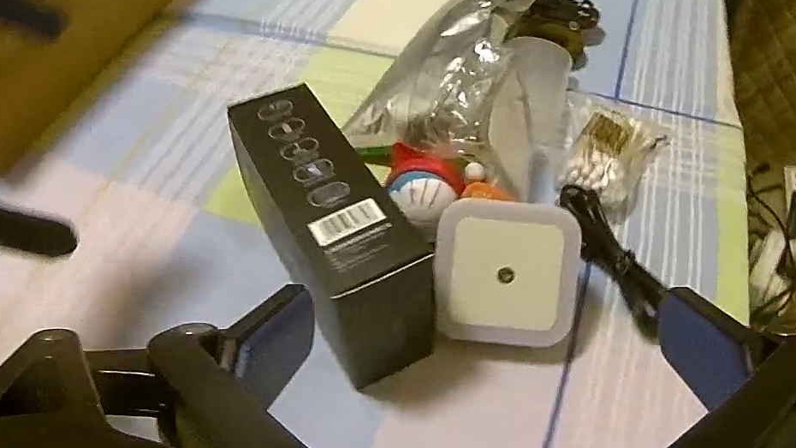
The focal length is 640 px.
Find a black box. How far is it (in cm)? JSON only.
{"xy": [338, 228], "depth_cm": 24.9}
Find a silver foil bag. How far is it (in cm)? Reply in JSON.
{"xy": [454, 56], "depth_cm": 38.3}
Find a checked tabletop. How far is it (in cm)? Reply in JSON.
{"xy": [163, 116], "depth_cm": 40.9}
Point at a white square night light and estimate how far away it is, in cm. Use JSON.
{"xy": [509, 277], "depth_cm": 28.6}
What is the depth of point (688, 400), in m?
0.28
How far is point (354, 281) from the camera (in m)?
0.23
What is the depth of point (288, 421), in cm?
26.4
